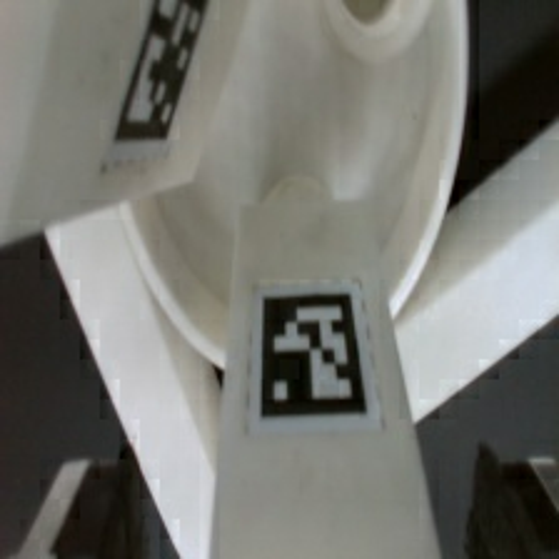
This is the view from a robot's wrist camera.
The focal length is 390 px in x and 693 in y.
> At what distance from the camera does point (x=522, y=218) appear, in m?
Estimated at 0.121 metres.
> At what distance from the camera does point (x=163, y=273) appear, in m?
Estimated at 0.120 metres.
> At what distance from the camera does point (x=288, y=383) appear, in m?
Estimated at 0.078 metres.
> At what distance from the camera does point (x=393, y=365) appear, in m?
Estimated at 0.080 metres.
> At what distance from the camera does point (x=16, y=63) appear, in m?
Estimated at 0.047 metres.
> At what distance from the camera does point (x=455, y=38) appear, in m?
Estimated at 0.107 metres.
